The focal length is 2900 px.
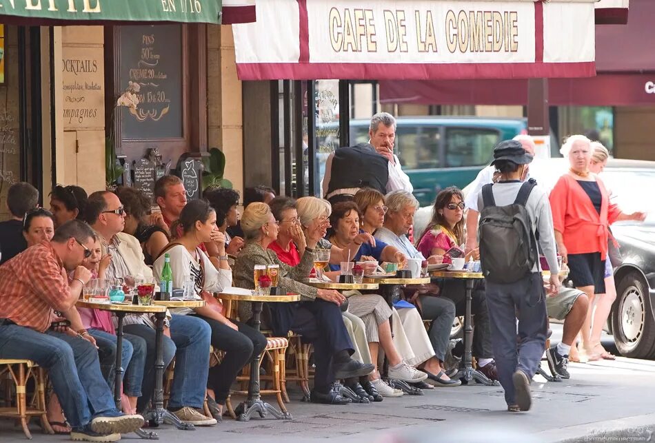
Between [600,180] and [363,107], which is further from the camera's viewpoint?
[363,107]

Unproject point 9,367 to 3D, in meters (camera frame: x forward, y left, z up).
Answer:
(16.11, 1.77, -0.81)

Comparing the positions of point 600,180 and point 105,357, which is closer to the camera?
point 105,357

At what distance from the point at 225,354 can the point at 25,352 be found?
2409mm

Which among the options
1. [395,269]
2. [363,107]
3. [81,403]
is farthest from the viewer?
[363,107]

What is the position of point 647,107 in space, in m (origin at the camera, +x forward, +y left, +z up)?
(54.36, -6.00, 2.13)

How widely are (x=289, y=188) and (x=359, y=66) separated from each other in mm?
7042

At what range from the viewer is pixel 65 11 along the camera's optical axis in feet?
52.6

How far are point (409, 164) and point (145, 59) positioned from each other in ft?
84.0

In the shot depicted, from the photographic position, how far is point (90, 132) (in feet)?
78.5

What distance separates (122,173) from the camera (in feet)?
80.5

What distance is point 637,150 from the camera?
55228mm

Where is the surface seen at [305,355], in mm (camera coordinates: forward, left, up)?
(19745, 153, -912)

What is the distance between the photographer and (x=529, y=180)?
62.5 ft

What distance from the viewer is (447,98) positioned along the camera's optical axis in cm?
4247

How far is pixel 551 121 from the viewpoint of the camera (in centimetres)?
5943

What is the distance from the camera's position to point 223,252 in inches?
739

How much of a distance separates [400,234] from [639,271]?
12.9ft

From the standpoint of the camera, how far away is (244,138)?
27092 millimetres

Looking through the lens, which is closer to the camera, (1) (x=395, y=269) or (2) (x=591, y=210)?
(1) (x=395, y=269)

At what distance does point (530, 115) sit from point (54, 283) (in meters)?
17.1

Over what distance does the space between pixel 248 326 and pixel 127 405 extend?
1682 mm

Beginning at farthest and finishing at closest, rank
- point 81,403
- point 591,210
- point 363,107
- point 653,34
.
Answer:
point 363,107 → point 653,34 → point 591,210 → point 81,403
